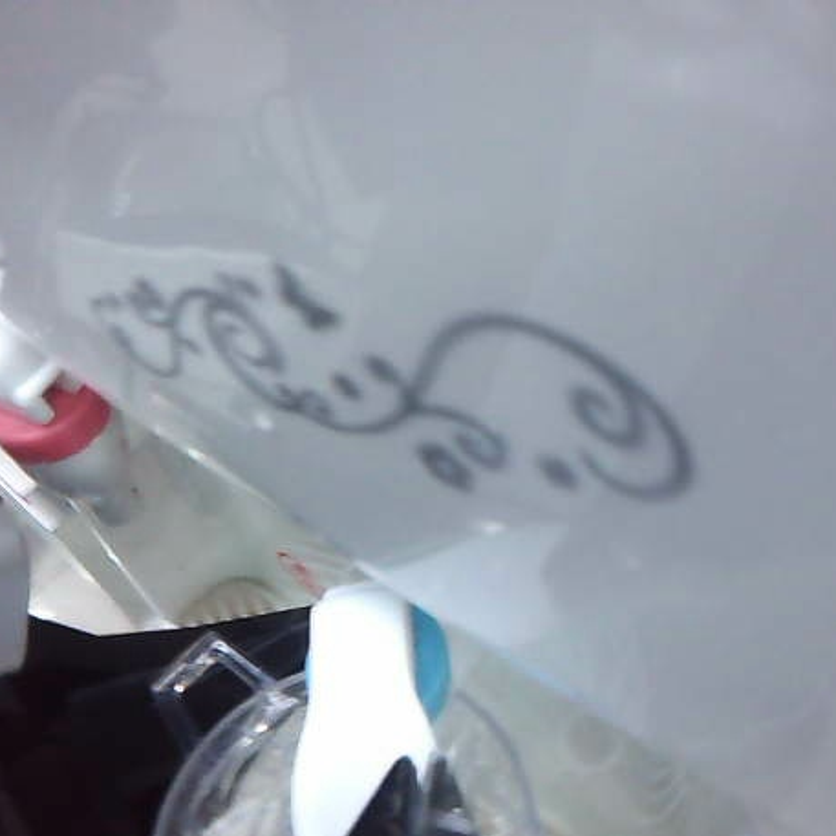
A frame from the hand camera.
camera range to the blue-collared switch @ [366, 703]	11.6 cm
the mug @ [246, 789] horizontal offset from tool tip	5.1 cm left
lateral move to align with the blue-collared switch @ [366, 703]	0.9 cm left
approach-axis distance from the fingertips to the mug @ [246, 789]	6.3 cm
